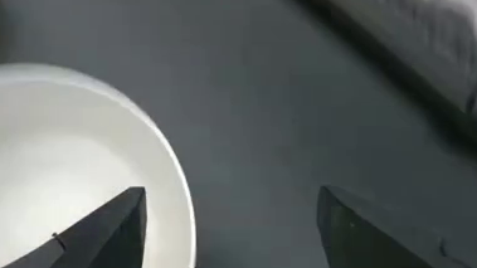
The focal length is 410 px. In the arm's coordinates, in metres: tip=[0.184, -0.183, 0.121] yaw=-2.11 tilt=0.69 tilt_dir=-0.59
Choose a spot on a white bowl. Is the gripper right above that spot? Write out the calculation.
White bowl: at (9, 150)
Going straight down, the gripper lands at: (201, 240)
Error right in the picture ≈ -0.110 m
Error up in the picture ≈ 0.048 m
Picture right, in the arm's axes = (cos(yaw), sin(yaw)) = (cos(-2.11), sin(-2.11)) = (-0.513, -0.858)
Picture up, in the arm's axes = (-sin(yaw), cos(yaw)) = (0.858, -0.513)
Move = error right × picture right + error up × picture up = -0.110 × (-0.513, -0.858) + 0.048 × (0.858, -0.513) = (0.098, 0.070) m
Target = tip + move = (0.184, -0.183) + (0.098, 0.070) = (0.282, -0.113) m
Length of the move = √(0.098² + 0.070²) = 0.120 m
Lined up (within 0.02 m)? 0.120 ≥ 0.02, so no
